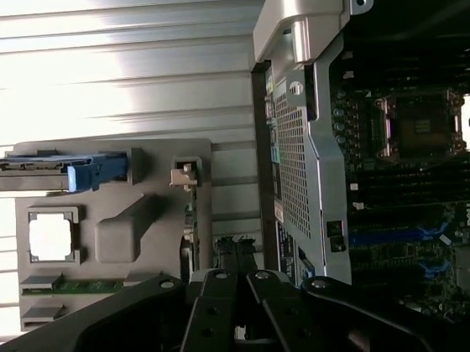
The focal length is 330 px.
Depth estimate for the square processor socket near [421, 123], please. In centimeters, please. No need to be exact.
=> That's 35 cm.
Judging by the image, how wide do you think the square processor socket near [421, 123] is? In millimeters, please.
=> 83 mm
